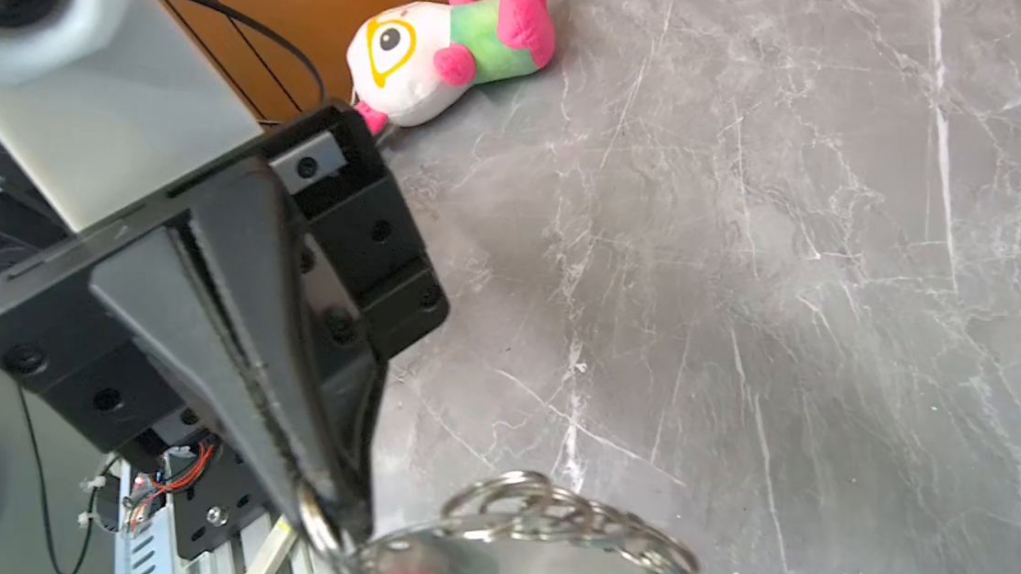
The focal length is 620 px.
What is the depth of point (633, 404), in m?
0.356
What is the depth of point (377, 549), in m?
0.108
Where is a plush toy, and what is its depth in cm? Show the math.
Pixel: (424, 51)
Edges: (354, 90), (546, 2)
Size in pixels = sqrt((546 - 354)^2 + (90 - 2)^2) = 211 px
Physical size ≈ 17.7 cm
Depth = focal length * physical size / size in pixels = 620 * 17.7 / 211 = 52.0 cm
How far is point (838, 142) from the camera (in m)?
0.407
